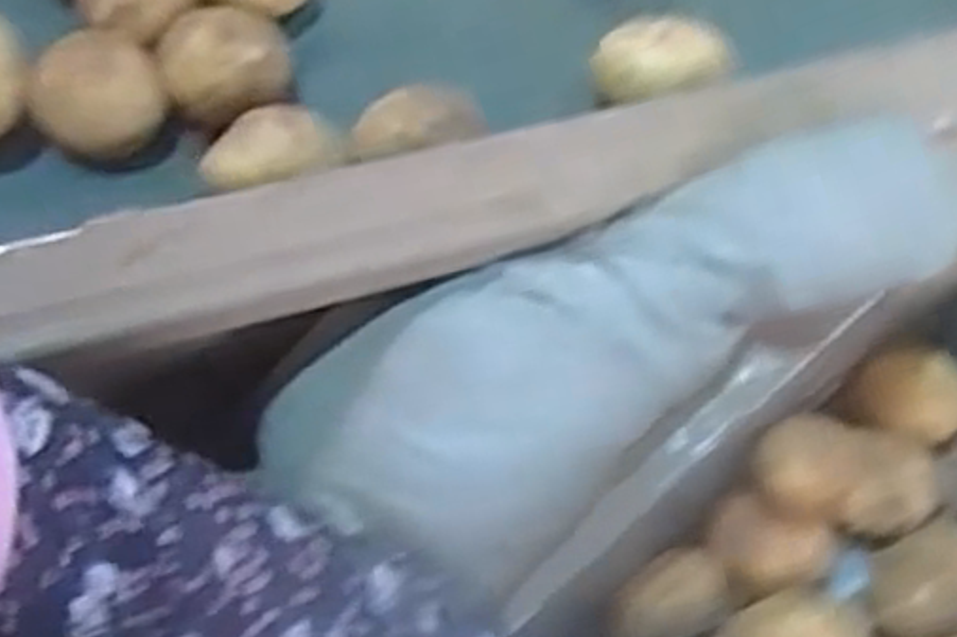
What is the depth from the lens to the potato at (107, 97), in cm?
55.6
